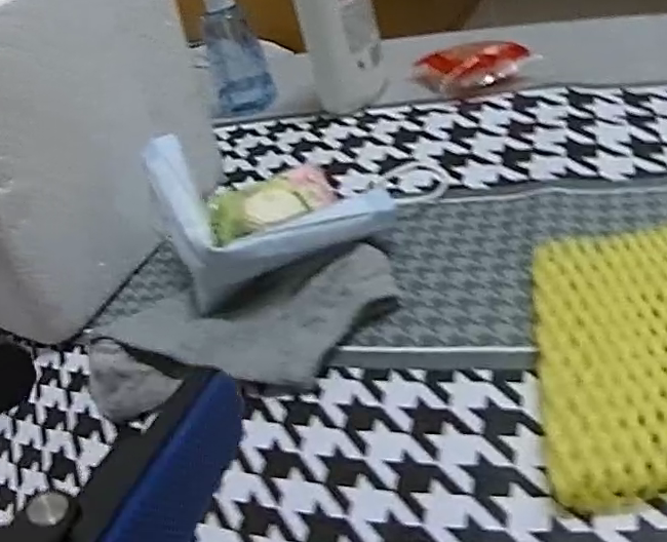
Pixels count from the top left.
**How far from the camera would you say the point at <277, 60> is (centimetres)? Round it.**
61 centimetres

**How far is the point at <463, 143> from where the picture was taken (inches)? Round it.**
14 inches

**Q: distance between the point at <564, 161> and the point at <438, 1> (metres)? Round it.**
2.56 metres

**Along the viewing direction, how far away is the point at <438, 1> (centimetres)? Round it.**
259 centimetres

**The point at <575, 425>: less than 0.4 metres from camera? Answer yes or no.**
Yes

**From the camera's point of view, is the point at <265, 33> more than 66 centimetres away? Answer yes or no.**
Yes

